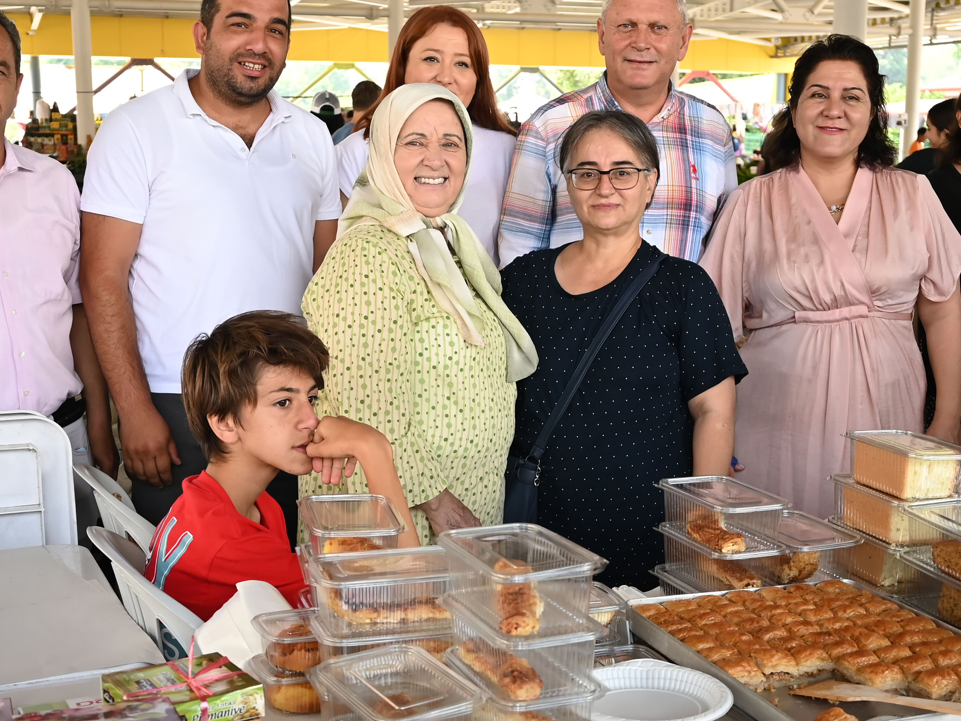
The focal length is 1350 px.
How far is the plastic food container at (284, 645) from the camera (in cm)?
193.5
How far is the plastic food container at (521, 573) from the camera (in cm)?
189.8
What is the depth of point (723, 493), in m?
2.373
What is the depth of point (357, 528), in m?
2.131
